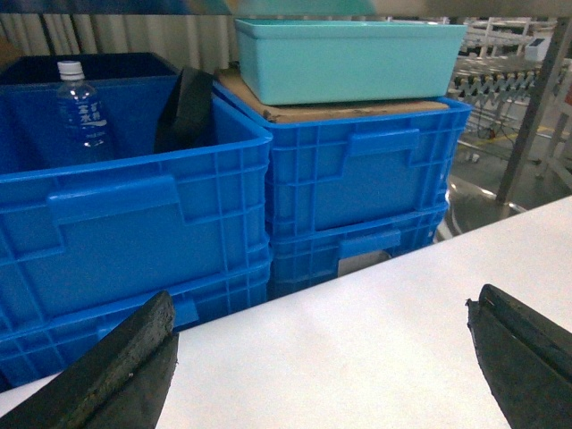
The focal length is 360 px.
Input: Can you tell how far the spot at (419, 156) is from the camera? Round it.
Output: 52 centimeters, roughly.
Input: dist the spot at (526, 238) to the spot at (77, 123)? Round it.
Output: approx 74 centimeters
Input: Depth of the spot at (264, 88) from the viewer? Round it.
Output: I'd estimate 49 centimeters.
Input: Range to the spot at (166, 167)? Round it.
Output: I'd say 33 centimeters.
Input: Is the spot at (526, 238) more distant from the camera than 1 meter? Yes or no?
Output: no
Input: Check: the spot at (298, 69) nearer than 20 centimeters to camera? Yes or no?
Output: no
